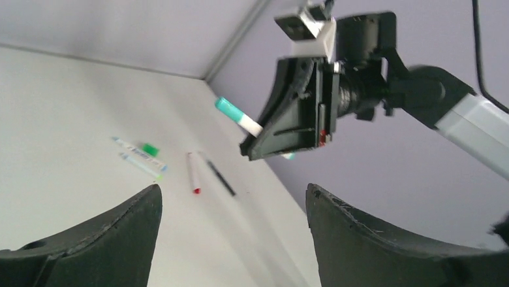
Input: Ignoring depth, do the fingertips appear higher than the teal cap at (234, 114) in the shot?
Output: no
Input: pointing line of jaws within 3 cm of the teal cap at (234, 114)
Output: no
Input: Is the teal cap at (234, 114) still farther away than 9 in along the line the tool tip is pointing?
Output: no
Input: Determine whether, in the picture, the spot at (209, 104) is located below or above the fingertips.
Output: above
